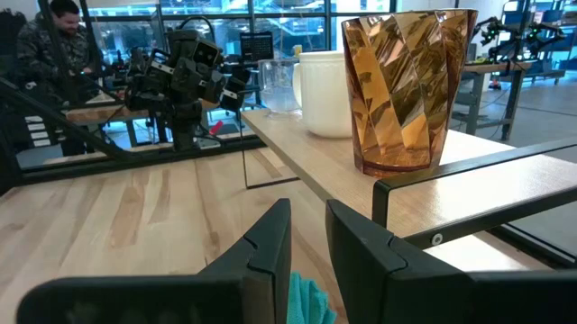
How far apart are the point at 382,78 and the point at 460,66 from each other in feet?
0.166

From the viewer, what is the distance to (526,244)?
35.0 centimetres

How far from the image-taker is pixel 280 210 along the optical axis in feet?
0.302

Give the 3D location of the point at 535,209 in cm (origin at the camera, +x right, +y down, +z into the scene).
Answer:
(14.9, 2.8, 17.4)

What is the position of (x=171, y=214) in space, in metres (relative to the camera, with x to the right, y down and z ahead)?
(-0.190, 0.085, 0.481)

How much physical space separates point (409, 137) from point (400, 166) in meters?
0.023

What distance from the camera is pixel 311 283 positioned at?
11.98 inches

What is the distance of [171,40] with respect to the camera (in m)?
0.567

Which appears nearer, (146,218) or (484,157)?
(484,157)

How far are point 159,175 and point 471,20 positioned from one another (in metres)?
0.611

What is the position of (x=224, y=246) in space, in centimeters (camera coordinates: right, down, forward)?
(-8.5, 11.2, 39.6)

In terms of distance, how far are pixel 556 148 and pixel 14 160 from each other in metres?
0.868

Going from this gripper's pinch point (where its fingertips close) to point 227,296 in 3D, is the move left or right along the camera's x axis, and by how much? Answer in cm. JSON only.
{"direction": "left", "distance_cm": 1.8}

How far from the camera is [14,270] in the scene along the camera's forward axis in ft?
1.210

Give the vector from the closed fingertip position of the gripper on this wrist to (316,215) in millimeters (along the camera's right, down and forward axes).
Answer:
(35, 63, 347)

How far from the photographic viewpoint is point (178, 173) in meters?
0.645

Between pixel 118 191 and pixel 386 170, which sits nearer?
pixel 386 170

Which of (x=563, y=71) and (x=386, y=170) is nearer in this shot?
(x=386, y=170)

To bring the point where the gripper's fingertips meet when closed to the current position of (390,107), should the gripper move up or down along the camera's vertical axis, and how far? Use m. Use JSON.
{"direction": "up", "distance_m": 0.056}

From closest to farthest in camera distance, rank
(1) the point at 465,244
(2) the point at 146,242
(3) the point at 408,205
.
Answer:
(3) the point at 408,205, (1) the point at 465,244, (2) the point at 146,242

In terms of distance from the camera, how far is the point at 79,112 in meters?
1.486

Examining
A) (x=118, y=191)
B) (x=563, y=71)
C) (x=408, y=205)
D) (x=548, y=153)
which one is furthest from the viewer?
(x=563, y=71)

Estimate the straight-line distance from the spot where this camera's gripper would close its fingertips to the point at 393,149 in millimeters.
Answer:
125

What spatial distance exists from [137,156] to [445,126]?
26.71 inches

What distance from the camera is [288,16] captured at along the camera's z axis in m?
4.710

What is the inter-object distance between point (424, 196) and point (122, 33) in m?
5.360

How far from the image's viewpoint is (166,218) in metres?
0.470
